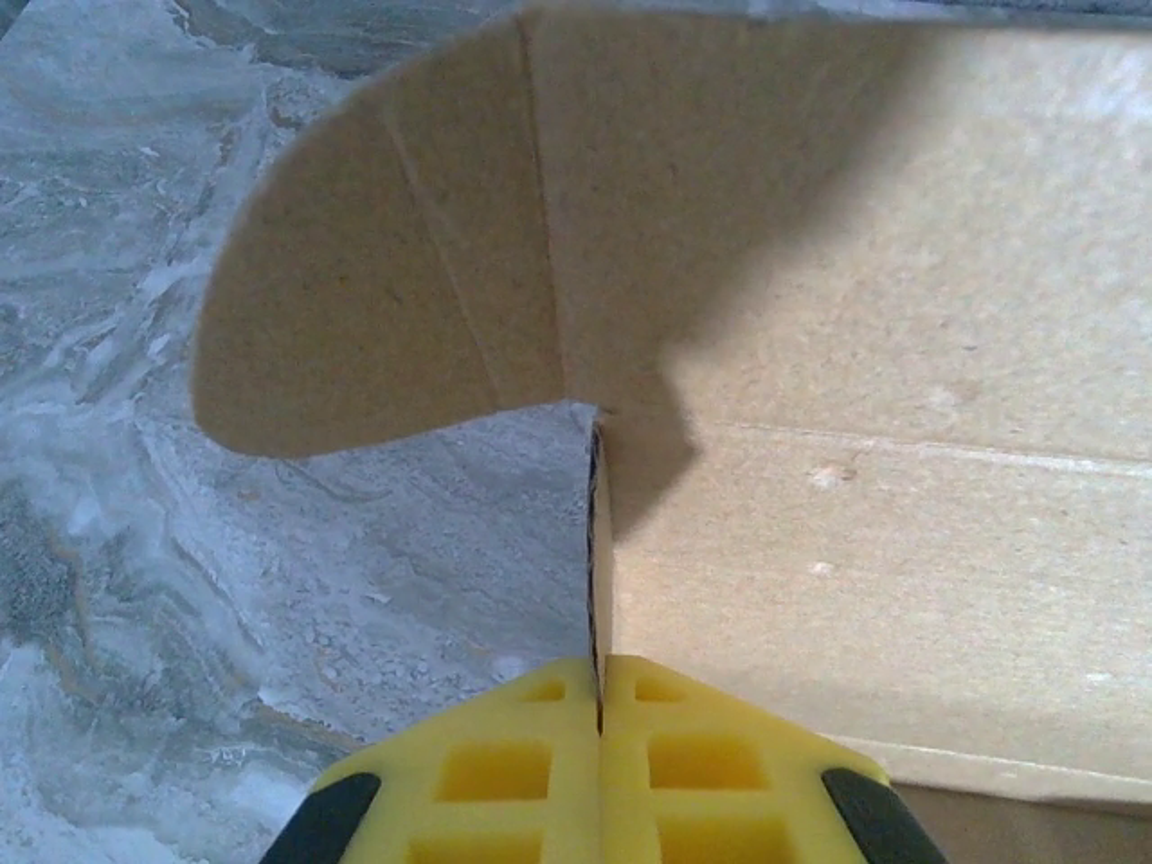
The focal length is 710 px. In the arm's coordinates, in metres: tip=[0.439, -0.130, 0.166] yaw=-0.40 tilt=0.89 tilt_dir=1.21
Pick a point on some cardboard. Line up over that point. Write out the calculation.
Cardboard: at (830, 261)
Where the gripper would land: (615, 737)
Offset right in the picture ≈ 0.023 m
Offset up in the picture ≈ 0.031 m
Picture right, in the arm's axes = (cos(yaw), sin(yaw)) = (cos(-0.40), sin(-0.40)) = (0.921, -0.389)
Picture up, in the arm's axes = (-sin(yaw), cos(yaw)) = (0.389, 0.921)
Move = offset right × picture right + offset up × picture up = 0.023 × (0.921, -0.389) + 0.031 × (0.389, 0.921) = (0.033, 0.020) m
New position = tip + move = (0.439, -0.130) + (0.033, 0.020) = (0.472, -0.110) m
Length of the move = √(0.033² + 0.020²) = 0.039 m
Lined up before moving (within 0.02 m)? 0.039 ≥ 0.02, so no
